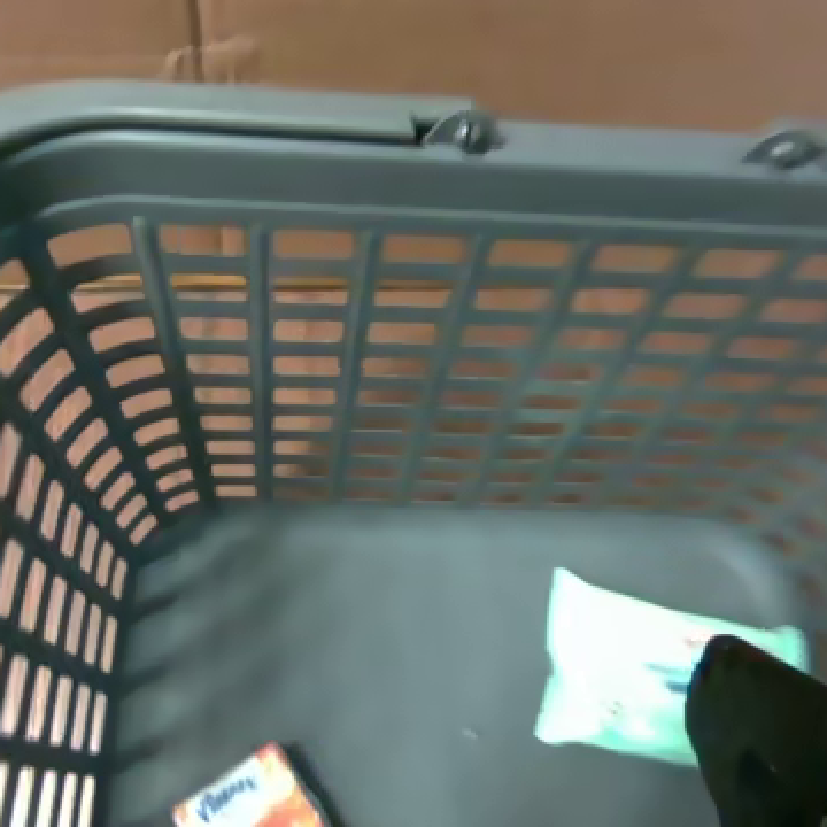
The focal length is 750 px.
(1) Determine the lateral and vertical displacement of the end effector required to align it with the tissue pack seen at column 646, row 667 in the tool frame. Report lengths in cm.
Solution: Right by 15.7 cm / down by 20.2 cm
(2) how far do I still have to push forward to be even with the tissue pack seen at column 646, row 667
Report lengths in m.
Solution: 0.204 m
